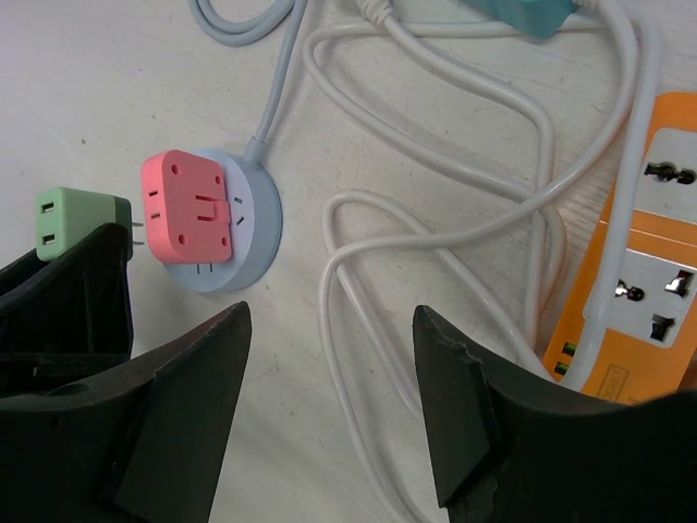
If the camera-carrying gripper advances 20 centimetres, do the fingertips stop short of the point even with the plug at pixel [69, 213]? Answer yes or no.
no
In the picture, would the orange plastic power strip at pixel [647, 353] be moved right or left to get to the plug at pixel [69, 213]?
left
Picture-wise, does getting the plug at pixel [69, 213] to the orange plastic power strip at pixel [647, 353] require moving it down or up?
down
